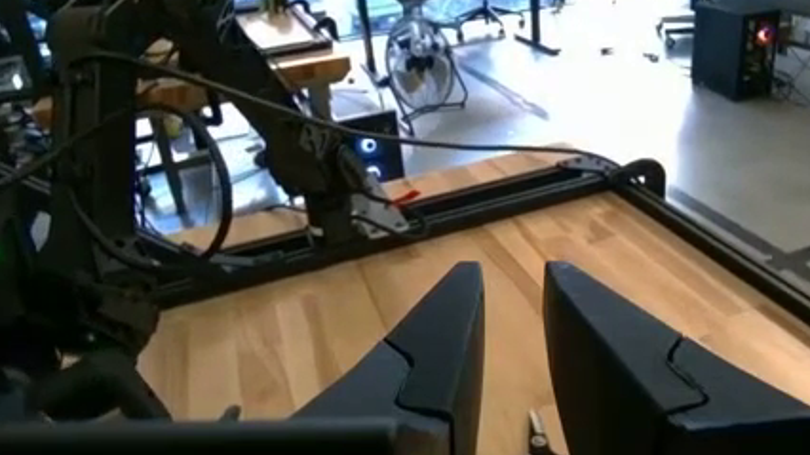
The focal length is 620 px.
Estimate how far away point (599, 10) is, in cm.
505.5
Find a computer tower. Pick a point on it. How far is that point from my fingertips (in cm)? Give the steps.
Where the fingertips would meet: pixel (524, 292), depth ≈ 10.9 cm
Computer tower: pixel (736, 23), depth ≈ 330.6 cm
Forward = object depth - fingertip depth = 330.6 - 10.9 = 319.7 cm
Right of the fingertips ≈ 144.9 cm
Down from the fingertips ≈ -88.9 cm
Total distance = √(forward² + right² + down²) = √(319.7² + 144.9² + (-88.9)²) = 362.1 cm
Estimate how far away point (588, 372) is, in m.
0.08
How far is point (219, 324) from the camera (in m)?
0.64
